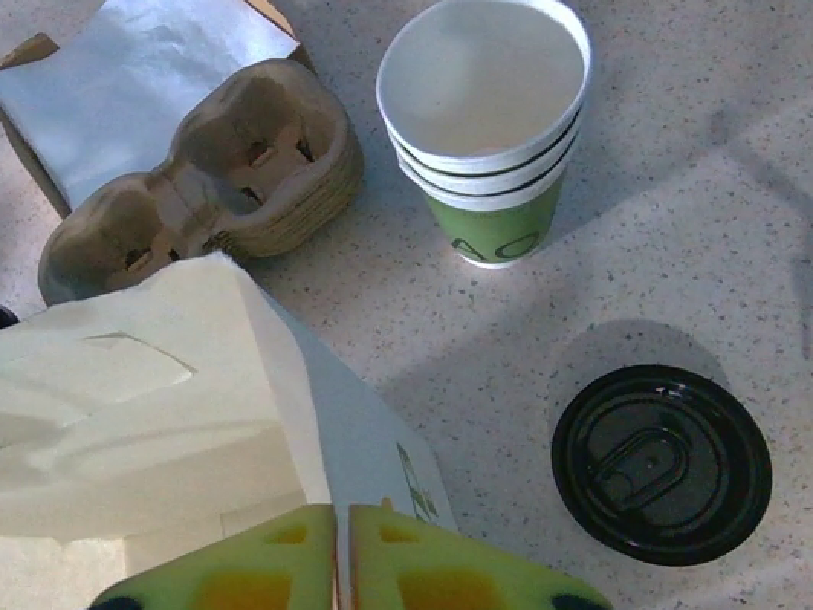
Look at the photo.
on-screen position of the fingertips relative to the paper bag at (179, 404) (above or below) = Below.
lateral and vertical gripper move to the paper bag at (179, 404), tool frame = 0.048 m to the left, then 0.033 m down.
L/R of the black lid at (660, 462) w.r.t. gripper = Right.
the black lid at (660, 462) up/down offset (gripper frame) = 0.119 m down.
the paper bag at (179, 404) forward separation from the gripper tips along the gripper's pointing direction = 0.082 m.
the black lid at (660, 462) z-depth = 0.285 m.
